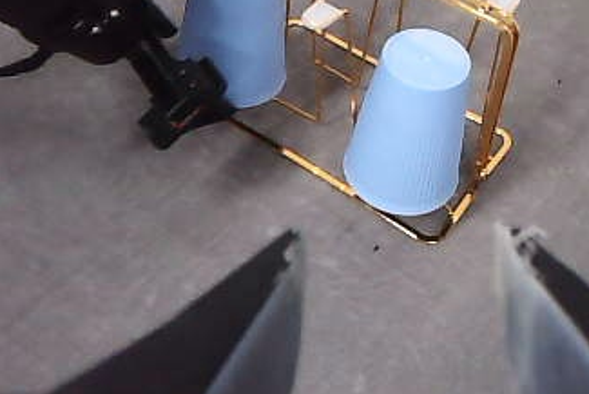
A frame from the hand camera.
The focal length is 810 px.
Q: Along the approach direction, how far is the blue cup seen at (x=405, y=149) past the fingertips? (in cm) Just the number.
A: 34.7
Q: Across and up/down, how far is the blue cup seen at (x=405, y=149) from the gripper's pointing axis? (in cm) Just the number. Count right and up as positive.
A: [-0.6, -14.6]
